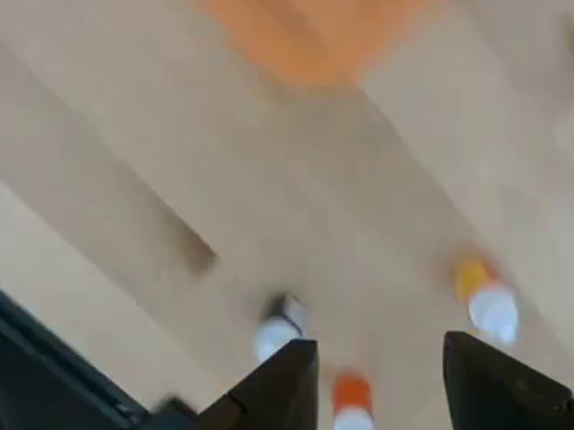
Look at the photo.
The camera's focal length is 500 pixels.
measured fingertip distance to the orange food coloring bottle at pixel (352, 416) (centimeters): 13
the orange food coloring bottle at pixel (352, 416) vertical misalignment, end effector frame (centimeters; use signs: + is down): 9
